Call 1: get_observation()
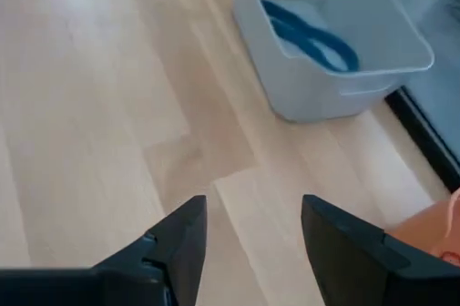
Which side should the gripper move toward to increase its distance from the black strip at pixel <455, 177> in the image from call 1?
left
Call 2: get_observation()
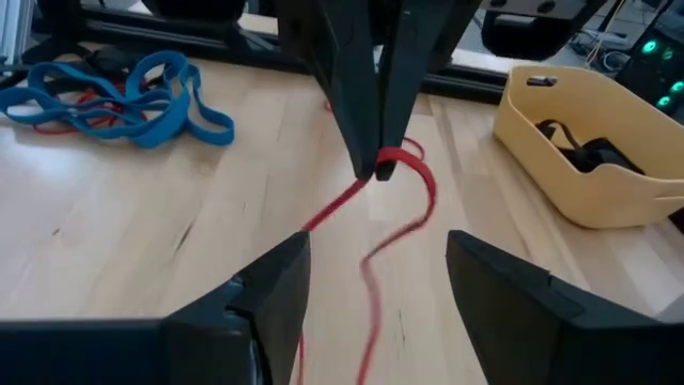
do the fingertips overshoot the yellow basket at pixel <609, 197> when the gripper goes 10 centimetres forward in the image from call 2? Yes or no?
no
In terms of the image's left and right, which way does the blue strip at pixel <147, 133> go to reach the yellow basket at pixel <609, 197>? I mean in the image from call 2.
right
